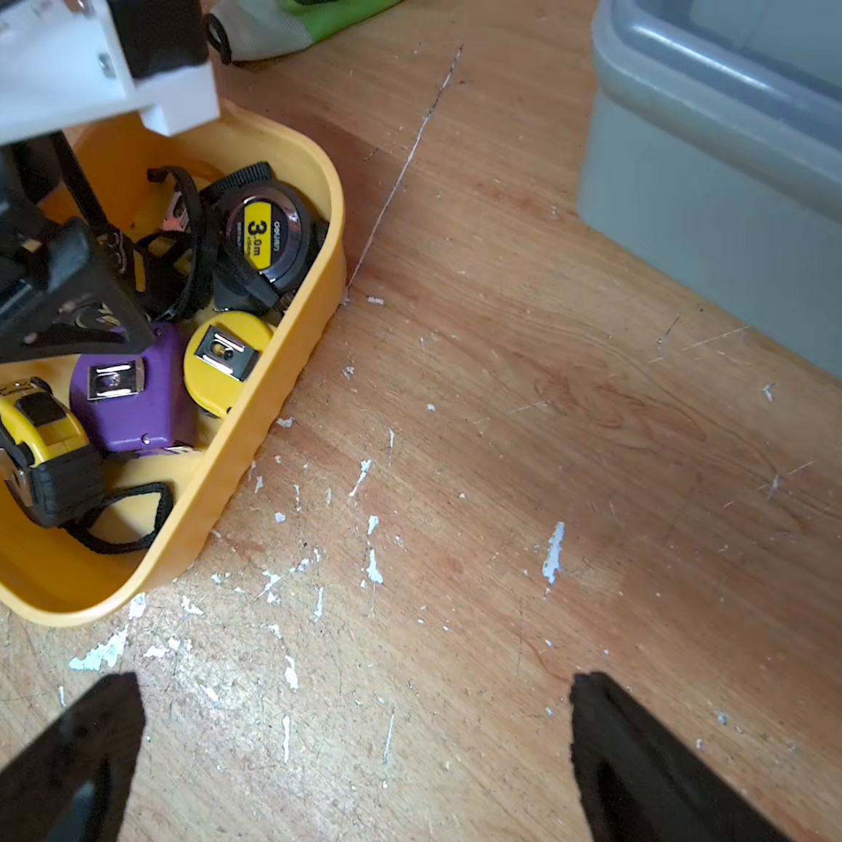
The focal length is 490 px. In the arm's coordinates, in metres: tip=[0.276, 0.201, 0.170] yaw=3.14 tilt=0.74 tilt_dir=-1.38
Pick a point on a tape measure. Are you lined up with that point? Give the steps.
Tape measure: at (229, 342)
Where the gripper would land if lowered vertically: (415, 618)
Gap right in the picture ≈ -0.095 m
Gap up in the picture ≈ 0.131 m
Picture right, in the arm's axes = (cos(yaw), sin(yaw)) = (cos(3.14), sin(3.14)) = (-1.000, 0.002)
Picture up, in the arm's axes = (-sin(yaw), cos(yaw)) = (-0.002, -1.000)
Move = gap right · picture right + gap up · picture up = -0.095 · (-1.000, 0.002) + 0.131 · (-0.002, -1.000) = (0.095, -0.131) m
Target = tip + move = (0.276, 0.201) + (0.095, -0.131) = (0.371, 0.070) m
Distance to move = √(0.095² + (-0.131)²) = 0.162 m
Lined up (within 0.02 m)? 0.162 ≥ 0.02, so no
